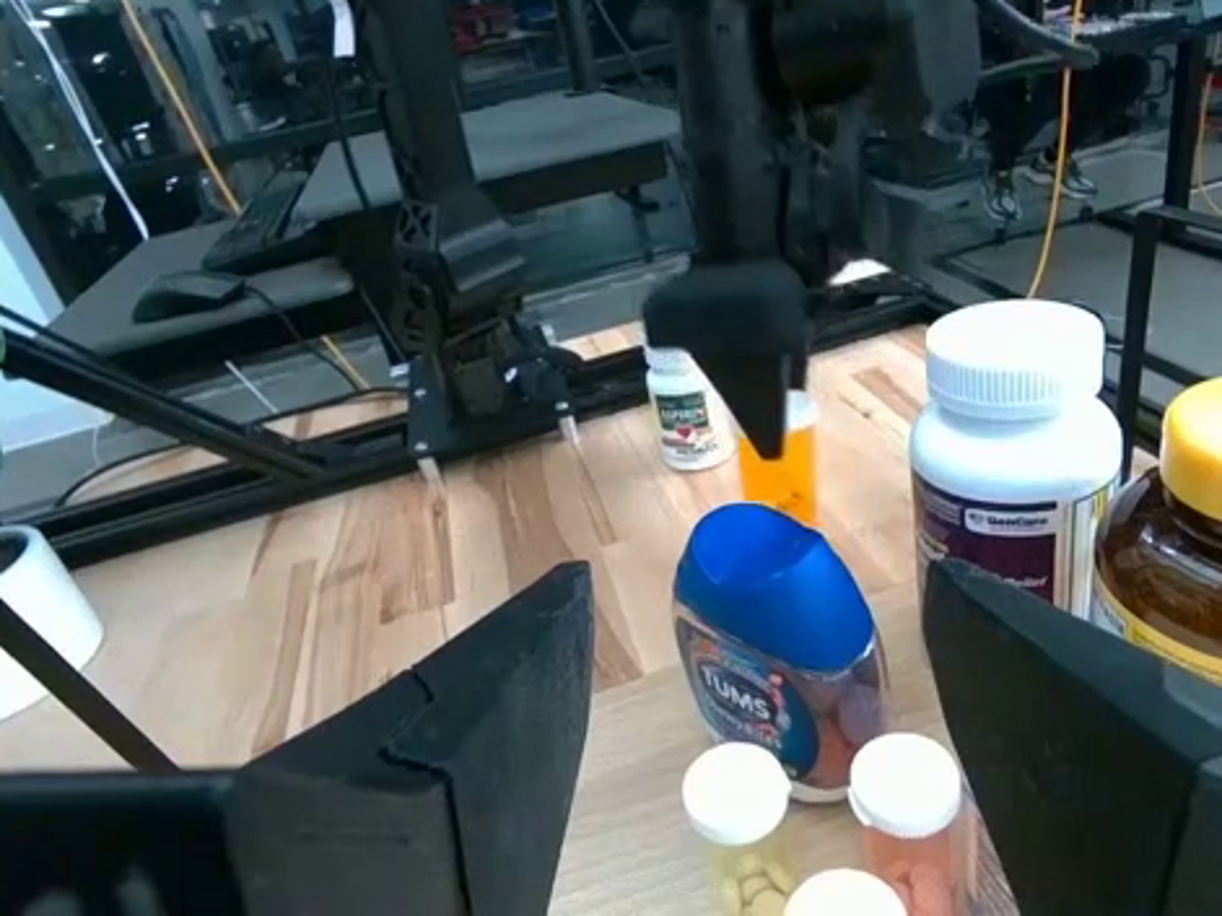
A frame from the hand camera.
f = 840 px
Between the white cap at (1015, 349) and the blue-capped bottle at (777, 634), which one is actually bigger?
The blue-capped bottle.
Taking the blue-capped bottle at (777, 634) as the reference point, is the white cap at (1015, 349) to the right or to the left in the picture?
Right.
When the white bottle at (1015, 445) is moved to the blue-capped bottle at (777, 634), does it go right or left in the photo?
Left.
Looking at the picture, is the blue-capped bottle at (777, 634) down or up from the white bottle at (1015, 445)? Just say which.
Down.
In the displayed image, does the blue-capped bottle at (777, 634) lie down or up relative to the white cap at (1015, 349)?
Down.
